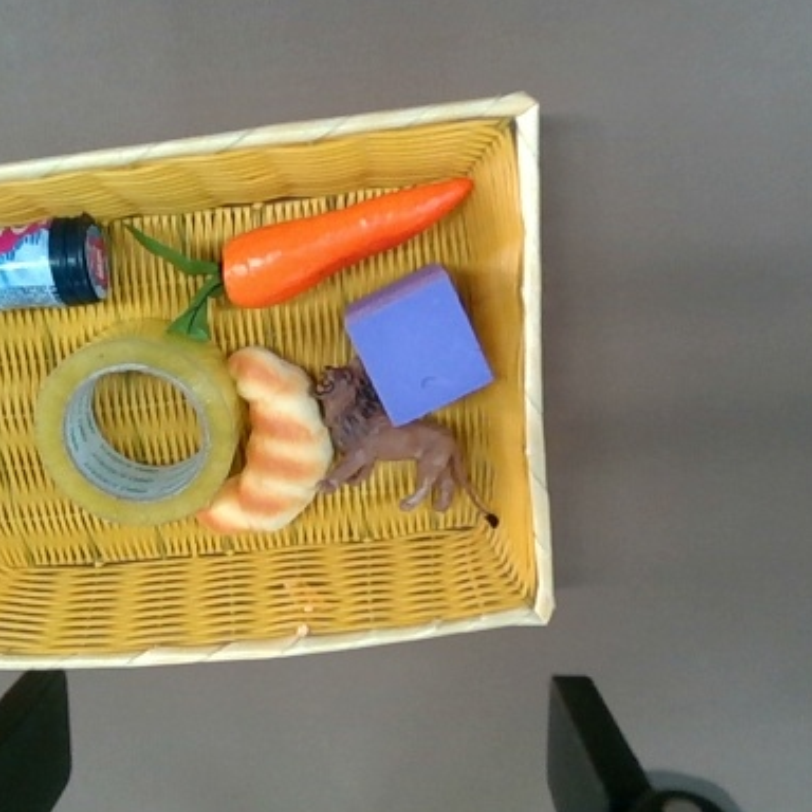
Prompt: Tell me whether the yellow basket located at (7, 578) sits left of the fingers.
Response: yes

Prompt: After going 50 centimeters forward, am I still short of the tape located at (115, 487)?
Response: no

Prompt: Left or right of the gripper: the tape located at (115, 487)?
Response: left

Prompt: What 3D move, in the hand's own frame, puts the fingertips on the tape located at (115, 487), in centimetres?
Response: 13.4 to the left; 2.8 down; 30.8 forward

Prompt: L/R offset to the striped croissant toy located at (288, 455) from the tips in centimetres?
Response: 3.4 to the left

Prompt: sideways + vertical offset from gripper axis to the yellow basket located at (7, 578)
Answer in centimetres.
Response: 22.3 to the left; 10.1 down

